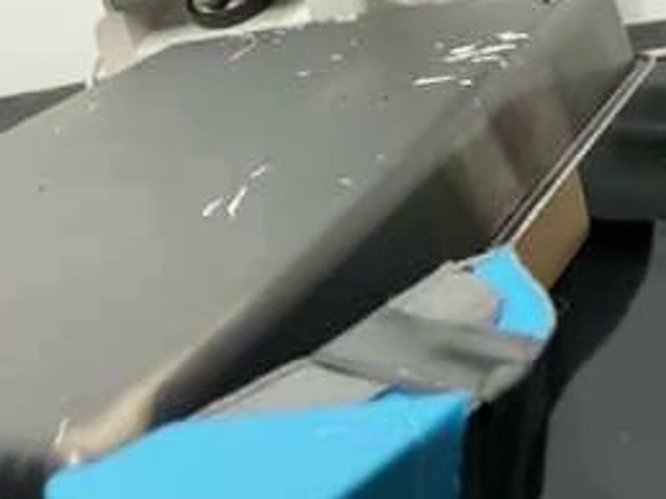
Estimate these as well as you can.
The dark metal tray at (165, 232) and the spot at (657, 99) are 39.3 cm apart.
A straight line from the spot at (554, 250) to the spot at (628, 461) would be 12.7 cm long.
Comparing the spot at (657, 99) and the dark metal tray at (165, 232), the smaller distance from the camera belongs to the dark metal tray at (165, 232).
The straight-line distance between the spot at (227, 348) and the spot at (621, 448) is 16.6 cm.
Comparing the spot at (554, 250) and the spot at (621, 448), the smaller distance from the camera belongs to the spot at (621, 448).
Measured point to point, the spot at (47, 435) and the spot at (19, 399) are 2.2 cm apart.
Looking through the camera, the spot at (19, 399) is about 25.7 cm away.
